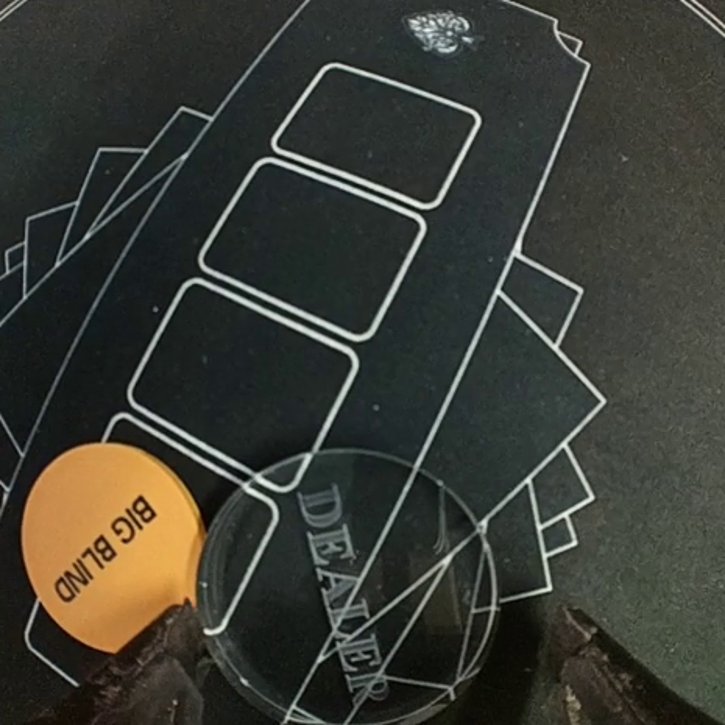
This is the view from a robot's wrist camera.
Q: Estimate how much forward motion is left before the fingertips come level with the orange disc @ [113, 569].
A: 1.0 cm.
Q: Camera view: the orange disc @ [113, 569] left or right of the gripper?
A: Left.
